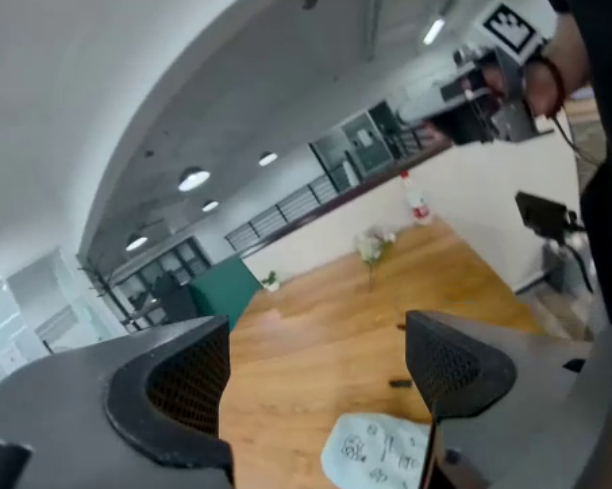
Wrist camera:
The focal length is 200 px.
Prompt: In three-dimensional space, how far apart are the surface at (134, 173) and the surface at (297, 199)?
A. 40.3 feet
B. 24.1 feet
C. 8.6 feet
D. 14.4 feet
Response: D. 14.4 feet

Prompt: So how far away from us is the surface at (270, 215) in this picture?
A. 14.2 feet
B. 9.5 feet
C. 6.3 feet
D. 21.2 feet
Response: D. 21.2 feet

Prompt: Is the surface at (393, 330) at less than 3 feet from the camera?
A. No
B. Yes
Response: B. Yes

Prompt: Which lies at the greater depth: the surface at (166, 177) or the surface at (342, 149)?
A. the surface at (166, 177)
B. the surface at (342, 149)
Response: B. the surface at (342, 149)

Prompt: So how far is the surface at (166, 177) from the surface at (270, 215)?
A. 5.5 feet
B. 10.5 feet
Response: B. 10.5 feet

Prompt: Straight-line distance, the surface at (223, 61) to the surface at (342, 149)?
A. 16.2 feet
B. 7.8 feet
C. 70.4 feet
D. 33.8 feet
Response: A. 16.2 feet

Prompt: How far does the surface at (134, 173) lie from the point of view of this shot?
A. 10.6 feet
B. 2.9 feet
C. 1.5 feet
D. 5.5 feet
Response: A. 10.6 feet

